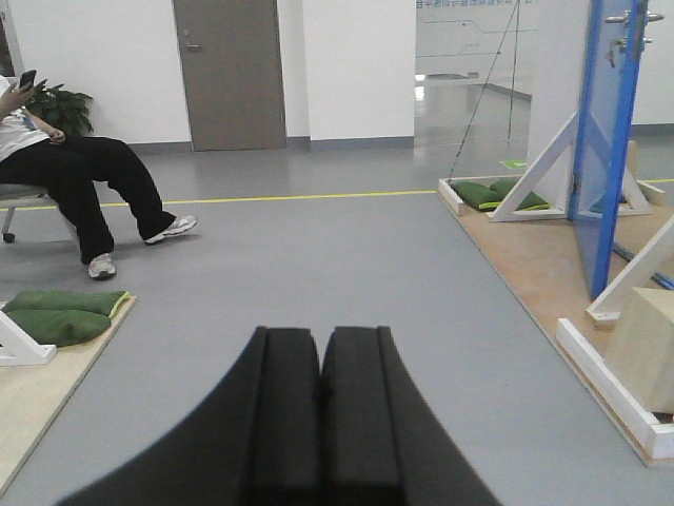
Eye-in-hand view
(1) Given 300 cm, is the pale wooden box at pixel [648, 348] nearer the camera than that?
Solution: yes
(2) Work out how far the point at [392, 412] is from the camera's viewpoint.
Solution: Looks like 9.3 cm.
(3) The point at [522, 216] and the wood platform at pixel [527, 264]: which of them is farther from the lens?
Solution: Farther: the point at [522, 216]
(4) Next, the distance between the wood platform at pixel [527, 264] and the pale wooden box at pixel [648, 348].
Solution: About 101.6 cm apart.
